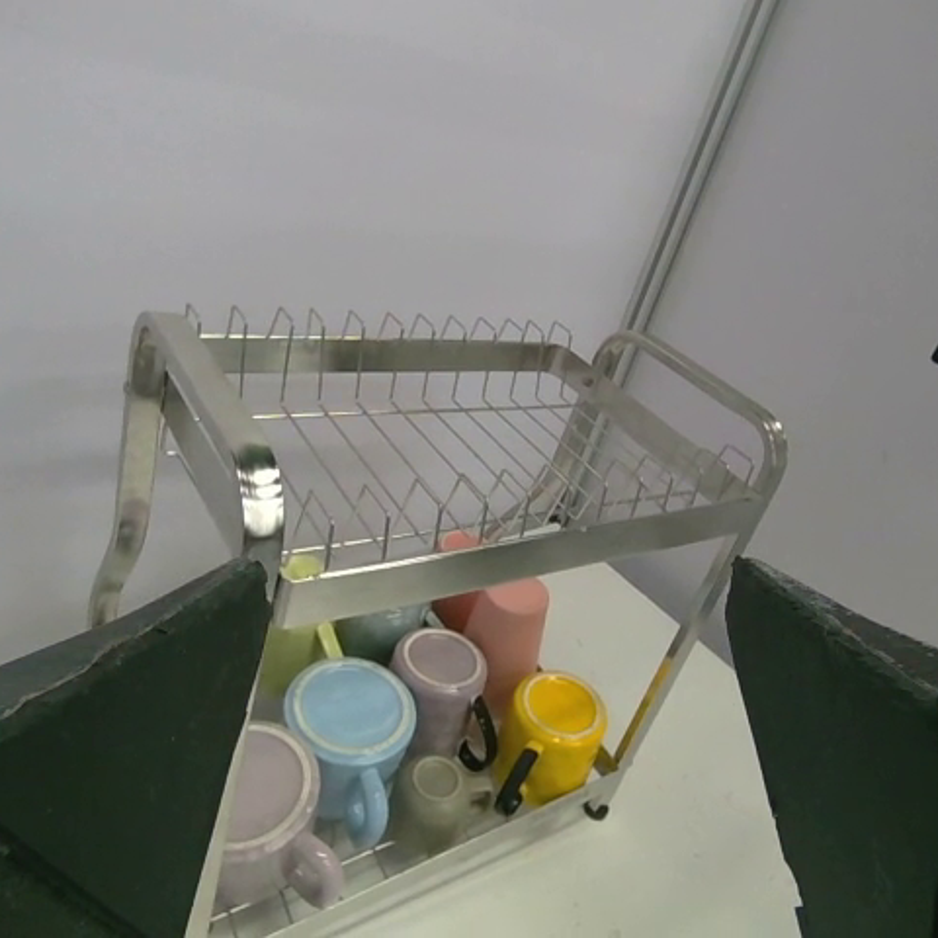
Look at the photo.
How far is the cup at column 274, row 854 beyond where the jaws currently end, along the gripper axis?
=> 0.043 metres
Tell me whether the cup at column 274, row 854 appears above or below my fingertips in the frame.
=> below
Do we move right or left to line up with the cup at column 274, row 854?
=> left
